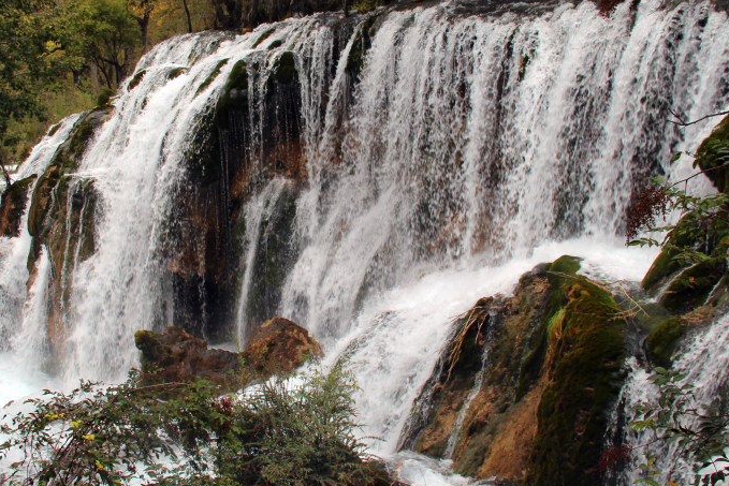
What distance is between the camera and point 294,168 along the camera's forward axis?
1279cm

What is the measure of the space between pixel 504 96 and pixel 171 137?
607 cm

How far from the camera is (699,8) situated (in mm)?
9224

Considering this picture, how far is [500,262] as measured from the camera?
987 cm

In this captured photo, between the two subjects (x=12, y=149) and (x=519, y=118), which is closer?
(x=519, y=118)

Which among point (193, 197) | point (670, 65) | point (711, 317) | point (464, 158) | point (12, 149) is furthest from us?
point (12, 149)

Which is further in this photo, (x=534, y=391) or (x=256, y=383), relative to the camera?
(x=256, y=383)

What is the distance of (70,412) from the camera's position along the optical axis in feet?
14.2

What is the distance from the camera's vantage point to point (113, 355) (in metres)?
12.5

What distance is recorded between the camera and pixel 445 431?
24.6 feet

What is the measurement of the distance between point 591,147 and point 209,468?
6048 mm

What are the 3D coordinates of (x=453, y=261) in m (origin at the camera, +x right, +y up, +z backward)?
(1.27, -0.26, -10.59)

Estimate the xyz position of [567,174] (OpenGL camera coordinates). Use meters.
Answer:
(2.60, 0.89, -9.53)

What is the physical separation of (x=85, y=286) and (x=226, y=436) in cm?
861

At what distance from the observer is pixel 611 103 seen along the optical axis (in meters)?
9.37

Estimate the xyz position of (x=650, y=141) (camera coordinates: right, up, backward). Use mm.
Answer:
(3446, 1246, -9036)

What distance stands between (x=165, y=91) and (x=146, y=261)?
3983 mm

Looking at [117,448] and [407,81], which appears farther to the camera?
[407,81]

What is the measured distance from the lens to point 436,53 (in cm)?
1132

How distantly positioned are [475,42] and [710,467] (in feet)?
24.3

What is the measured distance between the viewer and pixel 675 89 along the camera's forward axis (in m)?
8.99

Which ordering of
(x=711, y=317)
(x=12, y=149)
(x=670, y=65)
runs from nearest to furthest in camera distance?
(x=711, y=317)
(x=670, y=65)
(x=12, y=149)

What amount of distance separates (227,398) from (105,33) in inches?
944
